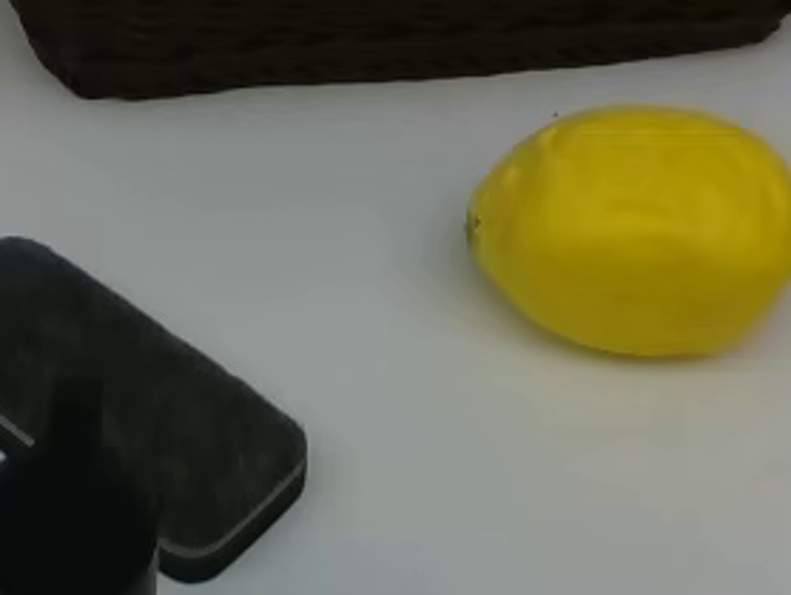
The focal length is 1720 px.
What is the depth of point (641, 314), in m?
0.46
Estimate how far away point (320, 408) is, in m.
0.48
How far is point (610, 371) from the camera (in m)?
0.49
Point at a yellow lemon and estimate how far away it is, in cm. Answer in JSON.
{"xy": [644, 232], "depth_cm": 44.5}
